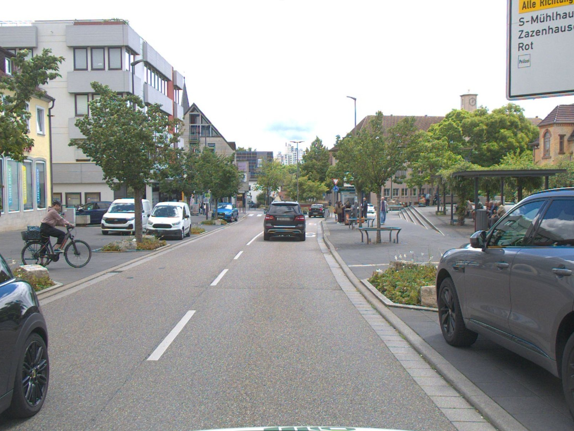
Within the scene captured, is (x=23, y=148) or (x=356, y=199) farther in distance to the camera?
(x=356, y=199)

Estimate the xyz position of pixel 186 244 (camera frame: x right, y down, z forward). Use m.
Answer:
(-4.22, 1.17, 24.15)

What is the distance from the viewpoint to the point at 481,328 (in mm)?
6071

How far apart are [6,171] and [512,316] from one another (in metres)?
30.6

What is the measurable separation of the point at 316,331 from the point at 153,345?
2086 millimetres

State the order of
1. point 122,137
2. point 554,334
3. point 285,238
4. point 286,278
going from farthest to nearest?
1. point 285,238
2. point 122,137
3. point 286,278
4. point 554,334

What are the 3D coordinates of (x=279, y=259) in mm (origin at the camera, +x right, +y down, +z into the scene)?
(-221, 1260, 17476)

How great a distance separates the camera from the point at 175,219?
89.5ft

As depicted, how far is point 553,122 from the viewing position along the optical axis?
67169 millimetres

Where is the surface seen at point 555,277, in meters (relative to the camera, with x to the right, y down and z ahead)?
(2.00, 0.44, 4.35)

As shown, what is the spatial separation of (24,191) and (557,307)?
33.0 m

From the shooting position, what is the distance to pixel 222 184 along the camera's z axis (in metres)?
46.4

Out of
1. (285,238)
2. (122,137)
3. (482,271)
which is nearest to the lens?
(482,271)

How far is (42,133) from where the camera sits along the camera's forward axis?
1386 inches

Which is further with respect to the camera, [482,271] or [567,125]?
[567,125]

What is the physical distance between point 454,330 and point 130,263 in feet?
39.0

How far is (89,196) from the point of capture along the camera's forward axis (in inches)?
1763

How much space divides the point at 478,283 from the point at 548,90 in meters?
3.52

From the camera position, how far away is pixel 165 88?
6231 centimetres

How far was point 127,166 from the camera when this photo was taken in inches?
832

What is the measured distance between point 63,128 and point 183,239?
2616 centimetres

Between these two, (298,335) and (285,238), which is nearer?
(298,335)

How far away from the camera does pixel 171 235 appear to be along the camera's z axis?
88.2 ft
